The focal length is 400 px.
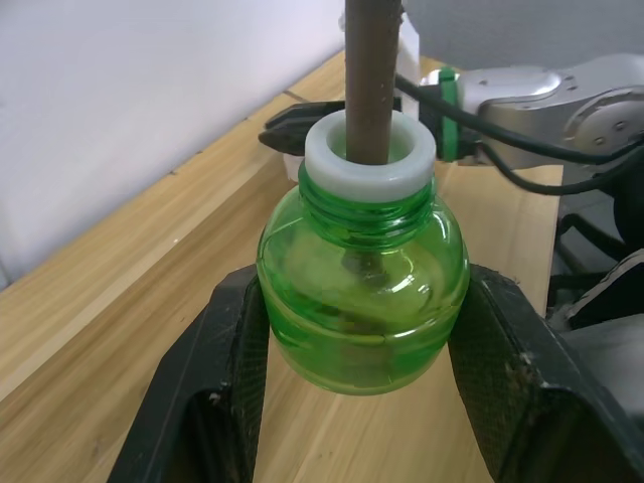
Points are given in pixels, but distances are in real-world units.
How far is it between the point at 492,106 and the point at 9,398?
0.302 metres

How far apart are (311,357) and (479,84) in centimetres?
22.1

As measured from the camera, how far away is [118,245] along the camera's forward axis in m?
0.264

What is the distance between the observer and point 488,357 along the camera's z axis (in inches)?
2.74

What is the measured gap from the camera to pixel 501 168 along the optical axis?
10.06 inches

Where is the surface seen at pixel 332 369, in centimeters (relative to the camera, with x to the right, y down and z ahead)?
(0.2, 2.6, 7.9)

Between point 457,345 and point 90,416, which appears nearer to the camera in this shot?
point 457,345

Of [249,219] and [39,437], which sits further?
[249,219]

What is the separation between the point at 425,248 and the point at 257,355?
0.037 m

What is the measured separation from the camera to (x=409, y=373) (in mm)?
81

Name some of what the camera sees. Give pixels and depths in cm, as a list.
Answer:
- green liquid bottle (362, 303): 6.9 cm

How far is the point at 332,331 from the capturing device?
2.81 inches

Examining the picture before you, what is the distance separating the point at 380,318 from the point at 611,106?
0.225 m

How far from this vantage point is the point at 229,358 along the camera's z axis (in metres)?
0.062

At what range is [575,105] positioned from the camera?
0.719 feet

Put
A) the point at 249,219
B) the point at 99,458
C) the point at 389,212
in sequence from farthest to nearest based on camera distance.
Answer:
the point at 249,219 → the point at 99,458 → the point at 389,212

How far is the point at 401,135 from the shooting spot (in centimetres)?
6.8

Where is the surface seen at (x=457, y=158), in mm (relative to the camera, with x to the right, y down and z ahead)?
(86, -52, 256)
